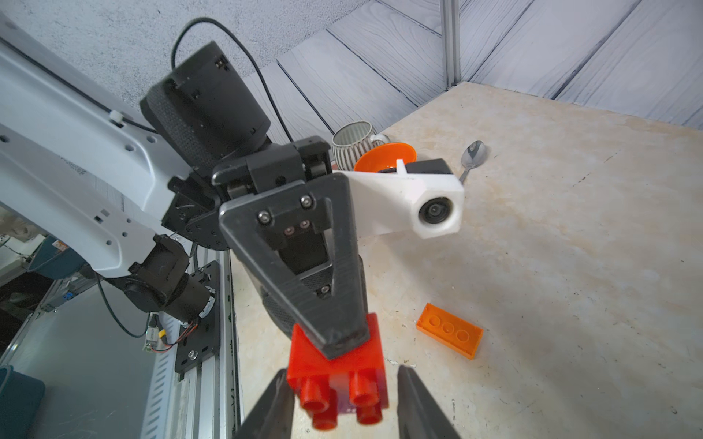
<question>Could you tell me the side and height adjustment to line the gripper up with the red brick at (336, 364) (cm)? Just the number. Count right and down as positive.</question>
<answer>(-0.4, -1.7)</answer>
